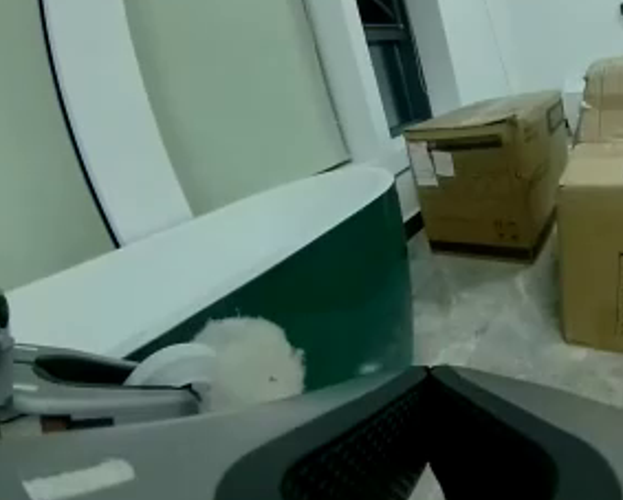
<question>Compute the norm of the vector from point [309, 7] to point [300, 137]. Use centimeters. Round it.</question>
<answer>59 centimeters</answer>
<question>Say whether point [300, 137] is located less than 340 centimeters from the camera that shot this.</question>
<answer>Yes</answer>
<question>What depth would a depth sensor at the camera report for point [199, 56]? Use centimeters. Round it.</question>
<answer>110 centimeters</answer>
<question>what depth is point [232, 1] at
Use centimeters. Round it.</question>
<answer>112 centimeters</answer>
